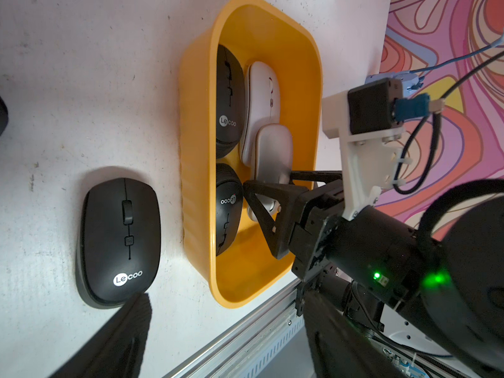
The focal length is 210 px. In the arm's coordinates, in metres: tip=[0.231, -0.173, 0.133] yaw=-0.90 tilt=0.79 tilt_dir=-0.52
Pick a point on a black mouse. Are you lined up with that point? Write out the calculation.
Black mouse: at (120, 229)
Going straight down, the gripper lands at: (141, 237)
Error right in the image ≈ -0.013 m
Error up in the image ≈ 0.009 m
Image right, in the arm's axes = (cos(yaw), sin(yaw)) = (cos(-0.90), sin(-0.90)) = (0.622, -0.783)
Image up, in the arm's axes = (-sin(yaw), cos(yaw)) = (0.783, 0.622)
Move = error right × image right + error up × image up = -0.013 × (0.622, -0.783) + 0.009 × (0.783, 0.622) = (-0.001, 0.016) m
New position = tip + move = (0.231, -0.173) + (-0.001, 0.016) = (0.230, -0.157) m
Length of the move = √((-0.001)² + 0.016²) = 0.016 m
Lined up (within 0.02 m)? 0.016 < 0.02, so yes
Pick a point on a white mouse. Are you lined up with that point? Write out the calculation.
White mouse: at (261, 82)
Going straight down, the gripper lands at: (141, 237)
Error right in the image ≈ 0.140 m
Error up in the image ≈ 0.125 m
Image right, in the arm's axes = (cos(yaw), sin(yaw)) = (cos(-0.90), sin(-0.90)) = (0.622, -0.783)
Image up, in the arm's axes = (-sin(yaw), cos(yaw)) = (0.783, 0.622)
Move = error right × image right + error up × image up = 0.140 × (0.622, -0.783) + 0.125 × (0.783, 0.622) = (0.185, -0.032) m
New position = tip + move = (0.231, -0.173) + (0.185, -0.032) = (0.416, -0.205) m
Length of the move = √(0.185² + (-0.032)²) = 0.188 m
Lined up (within 0.02 m)? 0.188 ≥ 0.02, so no
